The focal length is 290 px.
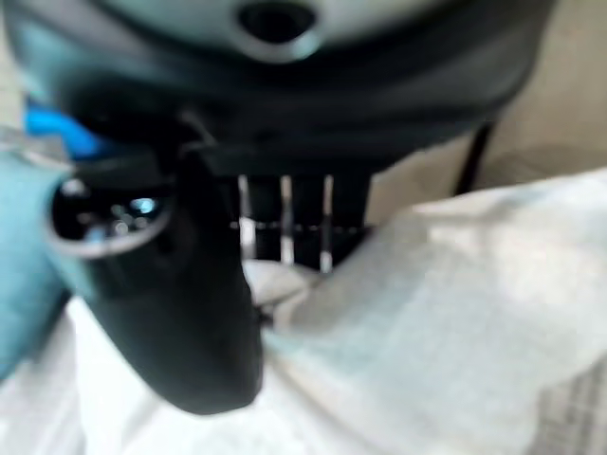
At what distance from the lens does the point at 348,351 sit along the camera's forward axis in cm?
10.1

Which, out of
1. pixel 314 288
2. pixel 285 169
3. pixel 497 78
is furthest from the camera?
pixel 314 288

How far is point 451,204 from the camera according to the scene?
0.130 meters

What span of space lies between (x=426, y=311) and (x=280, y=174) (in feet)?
0.254

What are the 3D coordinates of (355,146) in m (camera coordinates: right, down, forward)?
(0.012, -0.021, 0.066)

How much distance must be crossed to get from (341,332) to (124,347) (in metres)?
0.067

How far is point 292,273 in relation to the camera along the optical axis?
0.114 m

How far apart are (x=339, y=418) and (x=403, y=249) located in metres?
0.067

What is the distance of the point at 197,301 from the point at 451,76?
0.223 ft

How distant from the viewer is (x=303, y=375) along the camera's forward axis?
10.0 centimetres

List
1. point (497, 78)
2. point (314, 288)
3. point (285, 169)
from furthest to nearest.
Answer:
point (314, 288)
point (285, 169)
point (497, 78)

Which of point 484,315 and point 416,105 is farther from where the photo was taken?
point 484,315

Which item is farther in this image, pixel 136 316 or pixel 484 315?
pixel 484 315

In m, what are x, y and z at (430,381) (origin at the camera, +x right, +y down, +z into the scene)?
(0.047, 0.054, 0.106)

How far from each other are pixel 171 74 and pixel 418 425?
5.25 inches

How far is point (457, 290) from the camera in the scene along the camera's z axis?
0.110 m

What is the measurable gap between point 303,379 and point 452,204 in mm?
99

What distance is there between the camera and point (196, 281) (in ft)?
0.215

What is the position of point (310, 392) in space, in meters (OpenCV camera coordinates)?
(0.003, 0.055, 0.101)

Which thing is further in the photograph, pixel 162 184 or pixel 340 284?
pixel 340 284

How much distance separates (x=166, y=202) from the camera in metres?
0.064

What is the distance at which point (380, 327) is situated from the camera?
0.347 ft

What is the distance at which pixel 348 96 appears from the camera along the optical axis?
51 mm
